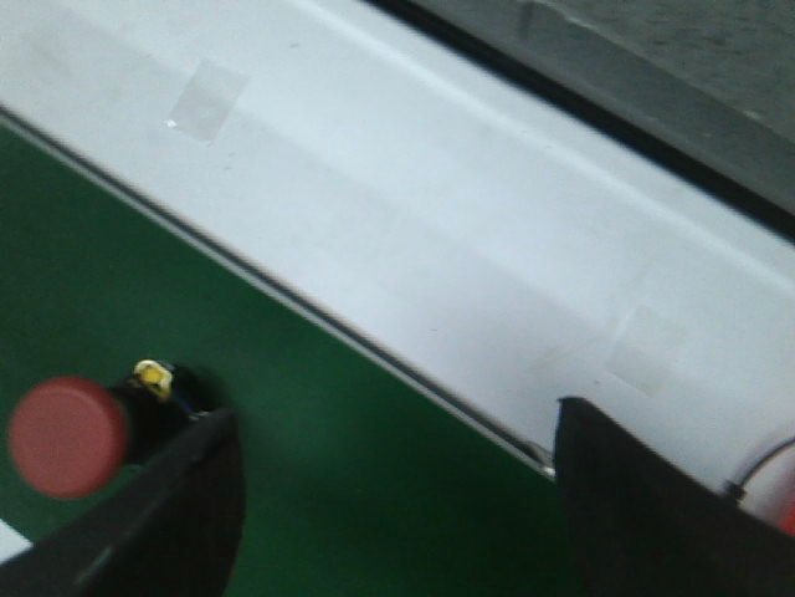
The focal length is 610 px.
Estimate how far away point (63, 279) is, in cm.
27.0
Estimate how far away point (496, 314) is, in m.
0.324
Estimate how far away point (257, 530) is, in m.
0.255
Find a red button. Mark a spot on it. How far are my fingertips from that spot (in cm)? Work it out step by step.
Where the fingertips would meet: at (408, 452), depth ≈ 11.7 cm
Red button: at (67, 432), depth ≈ 19.1 cm
Forward = object depth - fingertip depth = 19.1 - 11.7 = 7.4 cm
Right of the fingertips ≈ -10.4 cm
Down from the fingertips ≈ 1.4 cm
Total distance = √(forward² + right² + down²) = √(7.4² + (-10.4)² + 1.4²) = 12.8 cm
